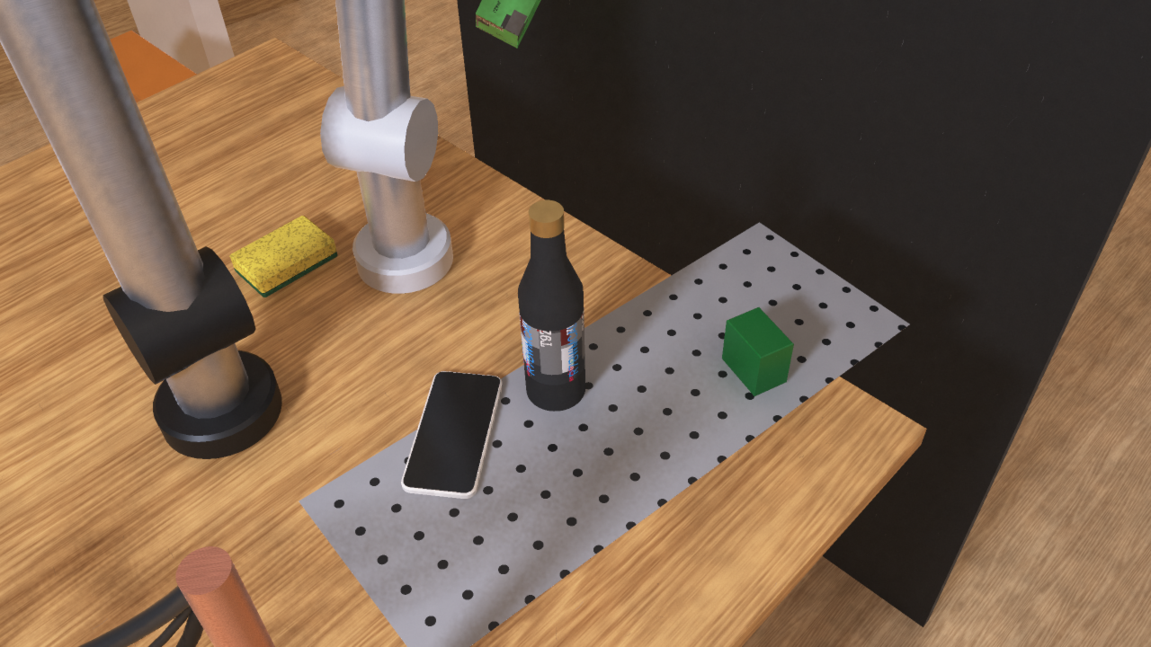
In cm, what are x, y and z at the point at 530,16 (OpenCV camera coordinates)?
(-6.1, -41.2, 136.8)

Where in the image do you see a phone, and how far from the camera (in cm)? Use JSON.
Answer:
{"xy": [452, 435], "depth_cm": 97.9}

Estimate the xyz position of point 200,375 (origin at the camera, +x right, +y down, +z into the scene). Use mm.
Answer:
(-340, 47, 925)

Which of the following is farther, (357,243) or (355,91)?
(357,243)

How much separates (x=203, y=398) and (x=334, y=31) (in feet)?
8.42

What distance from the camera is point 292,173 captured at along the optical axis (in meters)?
1.28

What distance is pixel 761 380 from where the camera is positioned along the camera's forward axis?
1000 millimetres

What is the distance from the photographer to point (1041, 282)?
1.24m

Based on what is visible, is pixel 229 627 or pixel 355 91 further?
pixel 355 91

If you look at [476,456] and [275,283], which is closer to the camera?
[476,456]

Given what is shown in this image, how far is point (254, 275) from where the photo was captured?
1117 millimetres

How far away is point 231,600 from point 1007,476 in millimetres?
1825

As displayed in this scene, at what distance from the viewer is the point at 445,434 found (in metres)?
0.98

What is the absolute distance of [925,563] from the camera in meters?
1.70

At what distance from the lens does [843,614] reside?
182.1 cm

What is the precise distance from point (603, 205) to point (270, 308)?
0.80 m

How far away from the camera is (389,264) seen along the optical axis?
1.11 metres

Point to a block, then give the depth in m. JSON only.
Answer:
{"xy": [757, 350], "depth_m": 0.979}

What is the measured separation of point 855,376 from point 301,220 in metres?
0.86
